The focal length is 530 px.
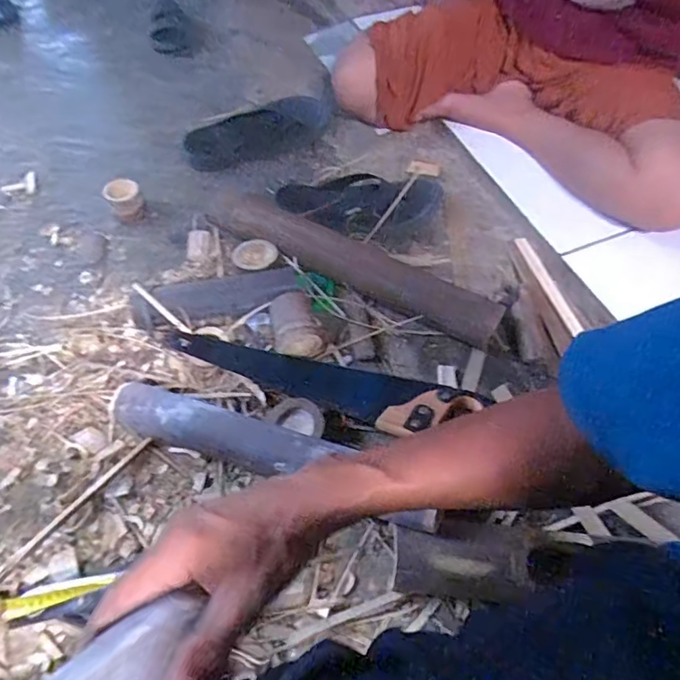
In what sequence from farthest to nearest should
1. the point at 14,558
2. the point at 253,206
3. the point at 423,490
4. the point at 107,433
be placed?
the point at 253,206 → the point at 107,433 → the point at 14,558 → the point at 423,490

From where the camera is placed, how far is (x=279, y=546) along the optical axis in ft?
1.056

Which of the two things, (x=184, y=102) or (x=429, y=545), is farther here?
(x=184, y=102)

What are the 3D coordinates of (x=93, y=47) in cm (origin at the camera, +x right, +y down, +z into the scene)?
(-52.4, -62.2, 114.0)

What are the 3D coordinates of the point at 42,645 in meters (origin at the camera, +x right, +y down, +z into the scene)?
(-0.318, 0.327, 0.583)

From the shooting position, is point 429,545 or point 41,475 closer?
point 429,545

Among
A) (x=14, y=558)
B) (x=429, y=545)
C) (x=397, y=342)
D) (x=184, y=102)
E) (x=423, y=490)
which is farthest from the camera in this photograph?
(x=184, y=102)

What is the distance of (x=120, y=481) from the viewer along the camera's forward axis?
0.677m

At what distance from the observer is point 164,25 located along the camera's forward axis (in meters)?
1.131

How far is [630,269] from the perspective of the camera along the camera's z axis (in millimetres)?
857

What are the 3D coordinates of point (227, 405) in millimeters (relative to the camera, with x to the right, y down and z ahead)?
(-150, 88, 723)

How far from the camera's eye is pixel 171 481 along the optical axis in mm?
683

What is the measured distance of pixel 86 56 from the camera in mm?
1119

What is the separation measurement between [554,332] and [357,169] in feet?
1.493

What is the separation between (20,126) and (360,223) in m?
0.692

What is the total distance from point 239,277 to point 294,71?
54.7 cm

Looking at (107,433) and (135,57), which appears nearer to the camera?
(107,433)

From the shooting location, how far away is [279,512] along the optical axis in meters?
0.330

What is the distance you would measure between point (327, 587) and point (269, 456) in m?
0.167

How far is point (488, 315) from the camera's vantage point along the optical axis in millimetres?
758

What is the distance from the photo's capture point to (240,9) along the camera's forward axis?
1.178 m

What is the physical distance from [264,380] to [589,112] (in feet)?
2.223

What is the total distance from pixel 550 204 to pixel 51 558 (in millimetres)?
858
